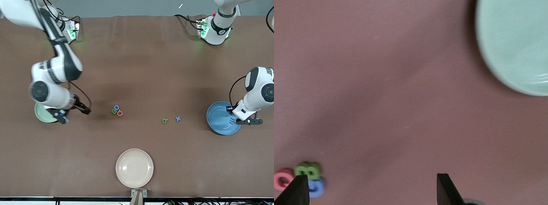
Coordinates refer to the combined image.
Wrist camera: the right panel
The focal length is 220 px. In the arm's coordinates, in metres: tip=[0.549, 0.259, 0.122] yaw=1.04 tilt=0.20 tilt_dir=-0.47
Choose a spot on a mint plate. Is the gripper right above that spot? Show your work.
Mint plate: at (520, 37)
Where the gripper would land: (376, 113)
Error right in the image ≈ 0.176 m
Error up in the image ≈ 0.095 m
Image right, in the arm's axes = (cos(yaw), sin(yaw)) = (cos(1.04), sin(1.04)) = (0.506, 0.862)
Image up, in the arm's axes = (-sin(yaw), cos(yaw)) = (-0.862, 0.506)
Move = error right × image right + error up × image up = 0.176 × (0.506, 0.862) + 0.095 × (-0.862, 0.506) = (0.007, 0.200) m
New position = tip + move = (0.549, 0.259) + (0.007, 0.200) = (0.556, 0.459) m
Distance to move = √(0.007² + 0.200²) = 0.200 m
Lined up (within 0.02 m)? 0.200 ≥ 0.02, so no
